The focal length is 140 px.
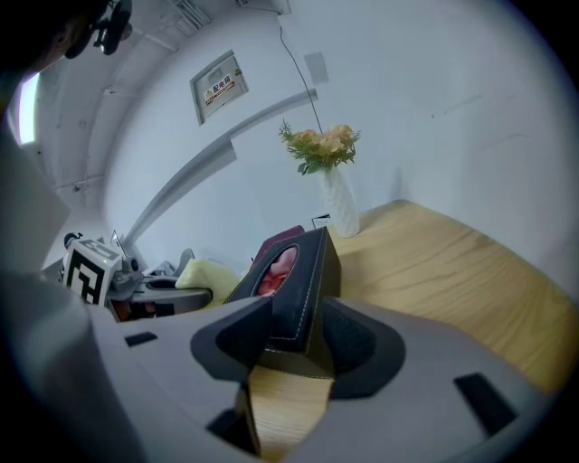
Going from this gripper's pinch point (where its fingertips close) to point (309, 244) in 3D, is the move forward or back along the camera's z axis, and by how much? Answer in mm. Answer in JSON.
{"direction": "forward", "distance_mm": 92}

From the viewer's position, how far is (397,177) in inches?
16.16

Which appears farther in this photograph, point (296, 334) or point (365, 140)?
point (365, 140)

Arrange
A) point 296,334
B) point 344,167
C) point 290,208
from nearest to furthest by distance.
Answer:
point 296,334 < point 344,167 < point 290,208

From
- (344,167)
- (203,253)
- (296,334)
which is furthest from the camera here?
(203,253)

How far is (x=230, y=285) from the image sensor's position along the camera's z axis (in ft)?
0.592

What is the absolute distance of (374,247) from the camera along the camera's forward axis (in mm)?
275

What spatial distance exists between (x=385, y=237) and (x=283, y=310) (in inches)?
11.37

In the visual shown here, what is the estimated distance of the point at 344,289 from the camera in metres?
0.212

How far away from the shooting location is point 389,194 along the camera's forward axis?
51.7 centimetres

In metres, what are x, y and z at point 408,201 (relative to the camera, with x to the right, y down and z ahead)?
(0.400, -0.101, 0.386)

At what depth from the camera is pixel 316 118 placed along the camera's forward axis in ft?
2.365

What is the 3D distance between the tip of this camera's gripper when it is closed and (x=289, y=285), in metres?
0.033

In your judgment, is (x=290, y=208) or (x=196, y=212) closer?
(x=290, y=208)

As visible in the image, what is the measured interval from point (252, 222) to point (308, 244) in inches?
40.43

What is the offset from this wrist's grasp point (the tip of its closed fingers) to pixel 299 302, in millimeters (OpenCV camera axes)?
(13, 15, 13)

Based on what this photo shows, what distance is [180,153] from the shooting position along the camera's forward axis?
2.909ft

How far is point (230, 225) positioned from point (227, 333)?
4.212 ft

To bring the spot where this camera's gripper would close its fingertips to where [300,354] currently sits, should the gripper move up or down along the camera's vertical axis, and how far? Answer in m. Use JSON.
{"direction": "down", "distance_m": 0.046}

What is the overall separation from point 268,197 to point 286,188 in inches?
5.89

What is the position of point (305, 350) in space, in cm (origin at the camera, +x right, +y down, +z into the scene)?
(1.0, 9.7, 8.8)

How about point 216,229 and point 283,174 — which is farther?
point 216,229

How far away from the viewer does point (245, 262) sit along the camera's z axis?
1.350m

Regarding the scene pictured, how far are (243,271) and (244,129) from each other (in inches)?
52.06

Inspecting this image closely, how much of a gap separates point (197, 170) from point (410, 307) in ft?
5.053

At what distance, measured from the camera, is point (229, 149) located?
949 mm

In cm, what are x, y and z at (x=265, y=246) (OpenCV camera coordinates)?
(-9.5, 5.5, 45.7)
